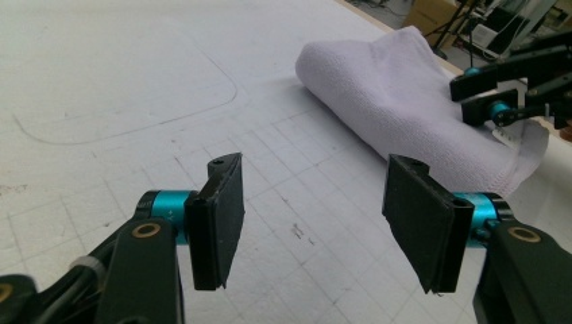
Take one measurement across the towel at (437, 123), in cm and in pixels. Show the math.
Actual span ≈ 17.9 cm
Opposite edges: (332, 41), (518, 185)
Apparent span = √((518 - 332)² + (185 - 41)²) = 235 px
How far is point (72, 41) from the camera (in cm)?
22.9
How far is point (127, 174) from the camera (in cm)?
15.8
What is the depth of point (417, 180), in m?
0.084
